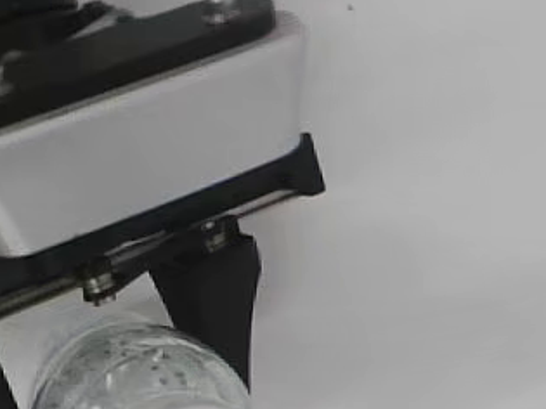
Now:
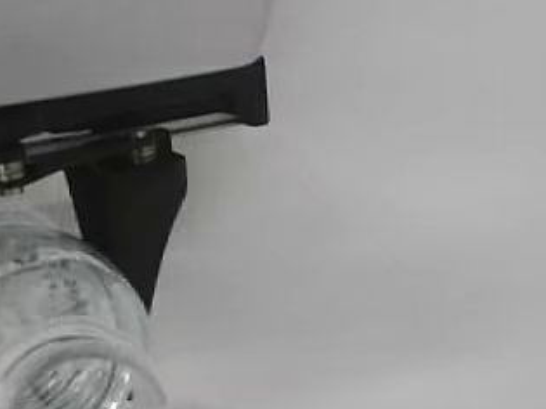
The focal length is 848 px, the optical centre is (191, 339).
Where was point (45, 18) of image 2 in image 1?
[116, 155]
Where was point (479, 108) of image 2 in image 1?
[538, 126]
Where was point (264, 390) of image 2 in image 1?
out of view
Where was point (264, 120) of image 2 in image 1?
[321, 188]
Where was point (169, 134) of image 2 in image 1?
[235, 219]
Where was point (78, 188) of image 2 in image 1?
[163, 283]
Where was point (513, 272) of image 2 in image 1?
out of view
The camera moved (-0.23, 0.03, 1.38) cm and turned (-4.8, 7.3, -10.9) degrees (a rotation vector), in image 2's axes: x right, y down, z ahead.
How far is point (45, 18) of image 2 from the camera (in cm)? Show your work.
Match in image 1: (116, 155)
Lens distortion: small
Corrected for the turn = (116, 155) rotated by (4.8, -7.3, 10.9) degrees = (48, 54)
Parallax in y = 54 - 18 = 36 px
Pixels from centre = 54 - 339 = -285 px
Depth = (focal length * move down - pixels from centre * move ahead) / parallax = (848 * 0.03 - (-285) * 1.38) / 36 = (25.44 - (-393.3)) / 36 = 418.74 / 36 = 11.6 cm
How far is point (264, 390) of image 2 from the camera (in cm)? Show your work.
Match in image 1: out of view, so can't triangulate
Depth by eye: about 32.2 cm
